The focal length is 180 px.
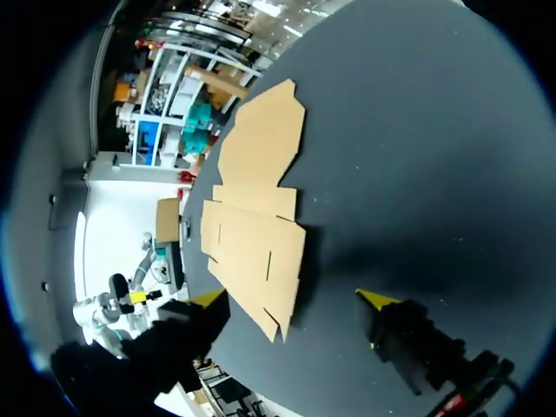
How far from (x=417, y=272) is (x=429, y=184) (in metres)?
0.070

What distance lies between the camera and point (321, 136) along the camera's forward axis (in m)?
0.190

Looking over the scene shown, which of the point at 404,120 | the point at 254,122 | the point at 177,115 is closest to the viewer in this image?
the point at 404,120

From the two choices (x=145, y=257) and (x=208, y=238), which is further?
(x=145, y=257)

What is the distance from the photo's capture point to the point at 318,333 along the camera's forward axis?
0.602 feet

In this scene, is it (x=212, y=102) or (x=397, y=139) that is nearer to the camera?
(x=397, y=139)

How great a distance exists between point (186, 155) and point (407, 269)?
350.8 centimetres

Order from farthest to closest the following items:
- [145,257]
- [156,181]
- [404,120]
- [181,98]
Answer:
1. [156,181]
2. [181,98]
3. [145,257]
4. [404,120]

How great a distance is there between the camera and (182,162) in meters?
2.936

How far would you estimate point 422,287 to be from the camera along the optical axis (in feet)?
0.361

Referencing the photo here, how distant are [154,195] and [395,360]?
3947 millimetres

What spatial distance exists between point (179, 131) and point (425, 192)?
3.290 metres

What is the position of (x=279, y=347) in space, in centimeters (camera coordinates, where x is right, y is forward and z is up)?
(-1.8, 23.4, -19.3)

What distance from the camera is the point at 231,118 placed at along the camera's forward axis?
1.316ft

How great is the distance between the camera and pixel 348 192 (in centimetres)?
16.5

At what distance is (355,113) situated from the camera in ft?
0.514

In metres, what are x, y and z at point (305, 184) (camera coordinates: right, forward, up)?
(0.017, 0.207, 0.045)

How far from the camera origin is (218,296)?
0.097 meters

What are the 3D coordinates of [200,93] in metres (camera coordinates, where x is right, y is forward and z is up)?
(-1.292, 1.860, 1.850)

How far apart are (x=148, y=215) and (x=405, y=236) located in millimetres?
3743

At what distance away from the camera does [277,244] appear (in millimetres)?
236

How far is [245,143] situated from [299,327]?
1.057 feet

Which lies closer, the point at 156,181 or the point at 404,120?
the point at 404,120
